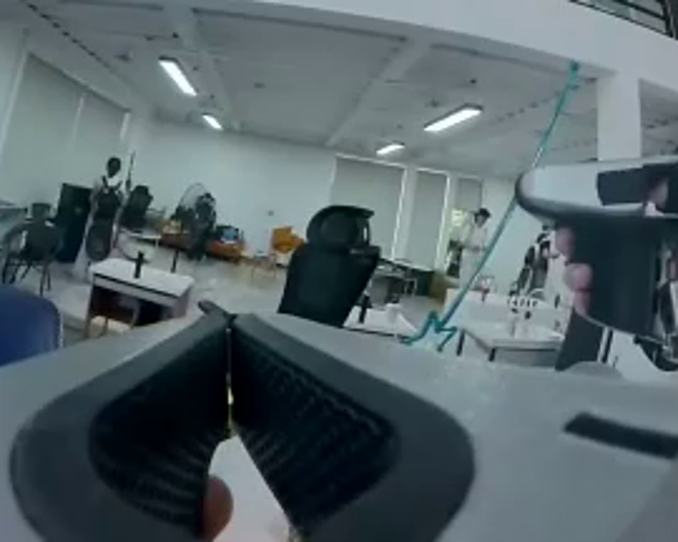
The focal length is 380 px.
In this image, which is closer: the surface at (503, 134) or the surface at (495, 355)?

The surface at (495, 355).

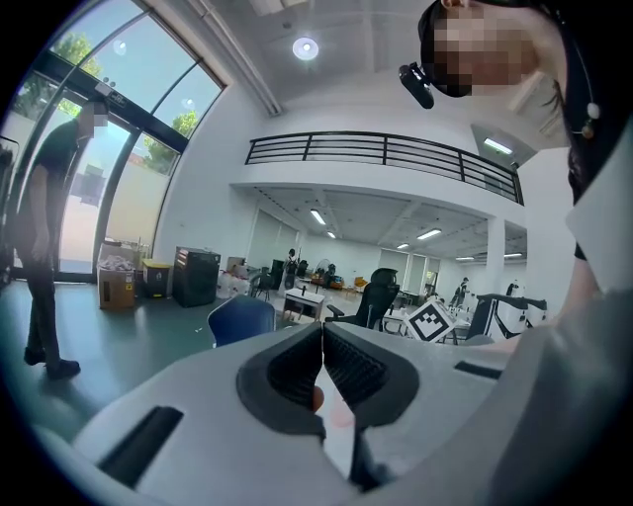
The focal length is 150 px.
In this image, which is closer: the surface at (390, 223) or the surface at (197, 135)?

The surface at (197, 135).

